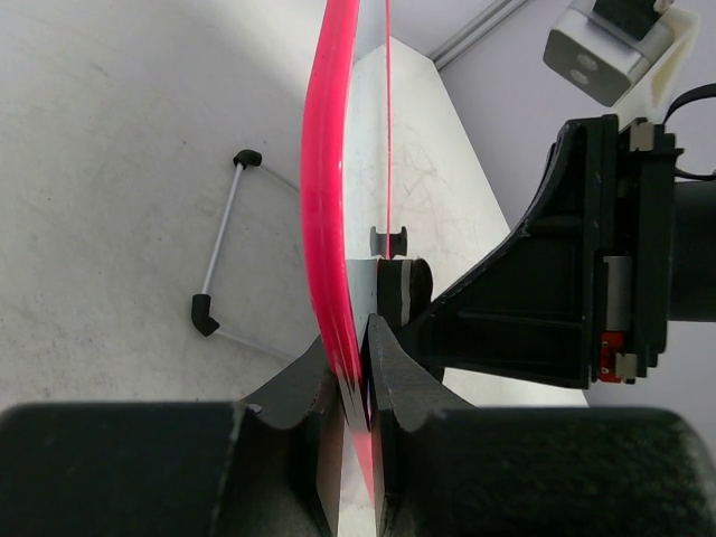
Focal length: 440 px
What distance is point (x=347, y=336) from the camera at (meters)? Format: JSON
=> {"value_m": 0.095}
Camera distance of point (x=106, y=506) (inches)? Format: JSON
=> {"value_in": 1.2}
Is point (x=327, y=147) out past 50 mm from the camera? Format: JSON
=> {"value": true}
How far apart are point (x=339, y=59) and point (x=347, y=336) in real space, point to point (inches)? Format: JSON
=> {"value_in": 2.2}
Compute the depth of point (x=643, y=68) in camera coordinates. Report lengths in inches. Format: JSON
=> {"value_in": 6.6}
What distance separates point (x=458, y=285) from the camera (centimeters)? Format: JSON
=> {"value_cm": 18.5}
